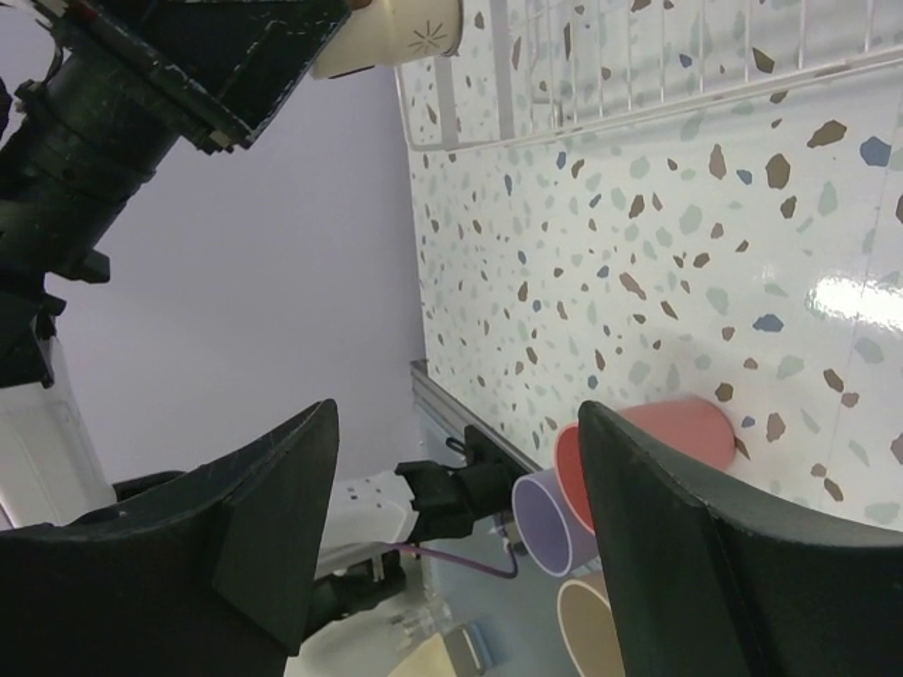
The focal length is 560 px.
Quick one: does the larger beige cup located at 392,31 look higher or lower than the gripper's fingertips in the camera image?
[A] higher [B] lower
A
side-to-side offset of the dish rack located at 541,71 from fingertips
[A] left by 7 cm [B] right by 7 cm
B
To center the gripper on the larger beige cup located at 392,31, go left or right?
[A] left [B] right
A
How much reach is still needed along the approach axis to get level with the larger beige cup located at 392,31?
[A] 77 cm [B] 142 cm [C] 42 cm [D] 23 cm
D
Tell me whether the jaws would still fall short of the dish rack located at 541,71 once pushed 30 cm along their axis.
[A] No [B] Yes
B
